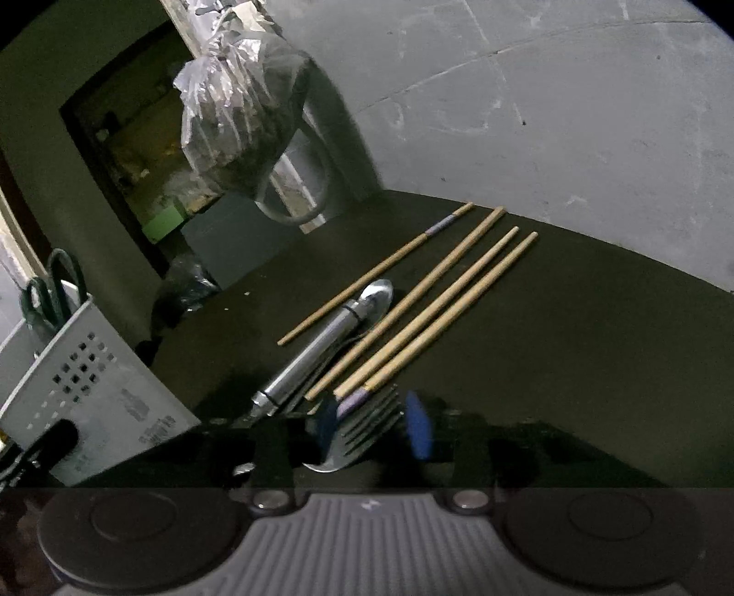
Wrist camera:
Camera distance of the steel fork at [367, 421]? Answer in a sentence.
The steel fork at [367, 421] lies at roughly 182 mm from the camera.
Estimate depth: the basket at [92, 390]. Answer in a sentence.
The distance between the lens and the basket at [92, 390] is 161 mm.
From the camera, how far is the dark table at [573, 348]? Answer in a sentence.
From where the picture was taken, the dark table at [573, 348] is about 150 mm away.
